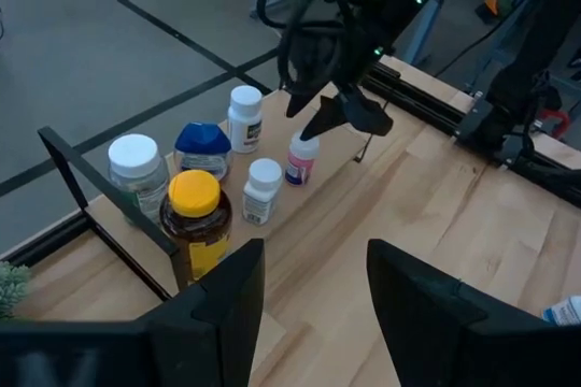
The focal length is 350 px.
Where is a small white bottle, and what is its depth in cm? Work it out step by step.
Position in the image: (245, 96)
Opposite edges: (243, 153), (245, 86)
Apparent size = √((245 - 243)² + (153 - 86)²) = 67 px
Actual size ≈ 10.0 cm
Depth = focal length · actual size / apparent size = 350 · 10.0 / 67 = 52.2 cm
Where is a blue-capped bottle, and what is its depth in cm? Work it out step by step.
Position in the image: (202, 143)
Opposite edges: (175, 143), (231, 155)
Apparent size = √((231 - 175)² + (155 - 143)²) = 57 px
Actual size ≈ 7.2 cm
Depth = focal length · actual size / apparent size = 350 · 7.2 / 57 = 44.2 cm
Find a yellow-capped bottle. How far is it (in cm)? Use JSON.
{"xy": [195, 208], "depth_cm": 31.6}
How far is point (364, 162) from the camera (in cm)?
64.5
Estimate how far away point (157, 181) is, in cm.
39.0
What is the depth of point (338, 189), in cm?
59.2
